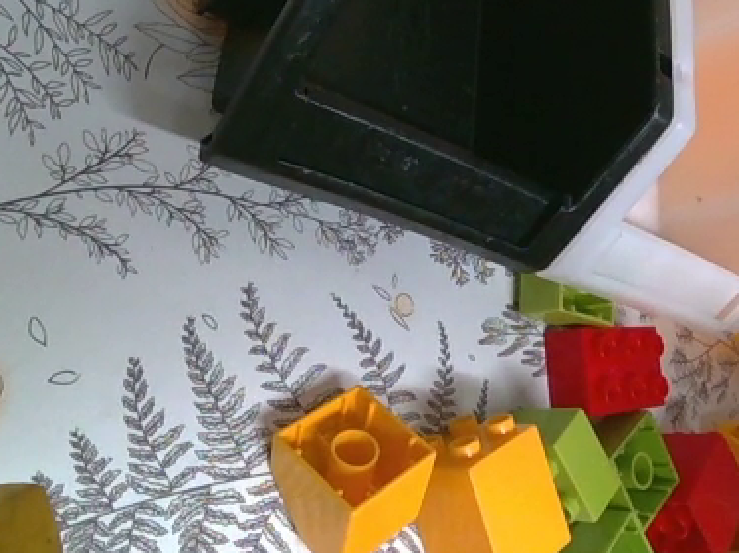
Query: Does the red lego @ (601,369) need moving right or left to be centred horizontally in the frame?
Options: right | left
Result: left
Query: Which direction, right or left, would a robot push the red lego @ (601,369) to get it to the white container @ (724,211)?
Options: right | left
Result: right
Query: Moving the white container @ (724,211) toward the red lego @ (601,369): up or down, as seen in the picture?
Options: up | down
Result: down
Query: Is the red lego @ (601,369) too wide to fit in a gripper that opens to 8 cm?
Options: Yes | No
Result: No
